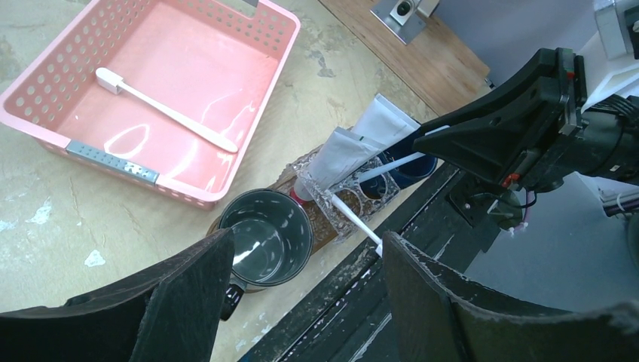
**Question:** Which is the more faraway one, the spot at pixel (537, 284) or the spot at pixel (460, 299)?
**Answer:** The spot at pixel (537, 284).

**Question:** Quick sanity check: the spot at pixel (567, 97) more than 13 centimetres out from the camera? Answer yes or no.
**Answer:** Yes.

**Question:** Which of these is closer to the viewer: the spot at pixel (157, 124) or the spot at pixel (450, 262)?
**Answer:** The spot at pixel (157, 124).

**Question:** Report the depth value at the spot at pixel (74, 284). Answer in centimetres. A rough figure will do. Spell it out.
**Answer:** Thirty-two centimetres.

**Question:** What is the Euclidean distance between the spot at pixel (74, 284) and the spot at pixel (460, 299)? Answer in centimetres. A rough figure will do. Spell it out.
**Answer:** Thirty-eight centimetres.

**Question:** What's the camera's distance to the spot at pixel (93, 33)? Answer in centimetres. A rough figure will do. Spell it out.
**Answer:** Thirty-six centimetres.

